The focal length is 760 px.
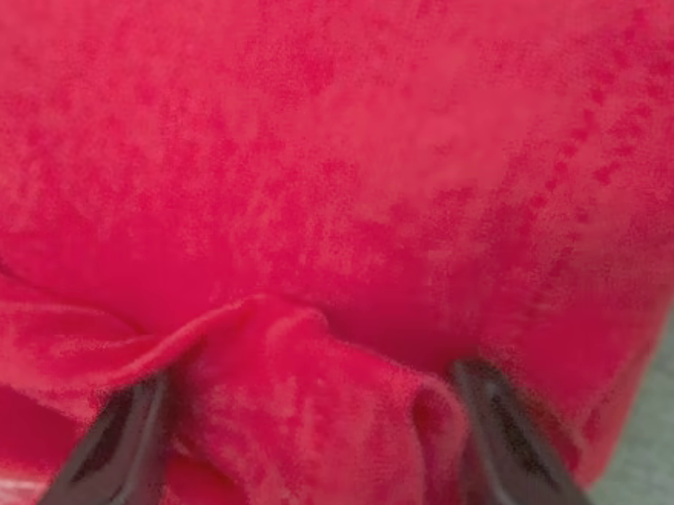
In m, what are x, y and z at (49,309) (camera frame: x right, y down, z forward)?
(-0.039, 0.008, 0.100)

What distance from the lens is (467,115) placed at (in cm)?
9.5

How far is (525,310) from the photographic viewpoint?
0.097m

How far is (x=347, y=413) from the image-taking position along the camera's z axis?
3.48 inches

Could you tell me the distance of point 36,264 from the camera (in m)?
0.102

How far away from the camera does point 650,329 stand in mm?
95

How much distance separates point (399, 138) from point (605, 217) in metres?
0.027

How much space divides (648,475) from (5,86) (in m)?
0.101

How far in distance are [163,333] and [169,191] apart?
1.9 centimetres

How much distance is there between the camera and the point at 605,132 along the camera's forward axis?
0.093 meters

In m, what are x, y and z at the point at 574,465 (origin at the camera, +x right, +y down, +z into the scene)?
(0.031, 0.028, 0.097)

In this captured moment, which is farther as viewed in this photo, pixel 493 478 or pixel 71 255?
pixel 71 255

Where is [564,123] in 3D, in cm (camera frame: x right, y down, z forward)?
(2.7, -1.5, 9.3)

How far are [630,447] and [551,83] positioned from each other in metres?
0.048

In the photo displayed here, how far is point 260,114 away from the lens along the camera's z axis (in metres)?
0.099

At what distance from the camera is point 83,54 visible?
0.101m

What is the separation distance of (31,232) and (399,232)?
0.050 metres

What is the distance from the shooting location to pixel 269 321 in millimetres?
97
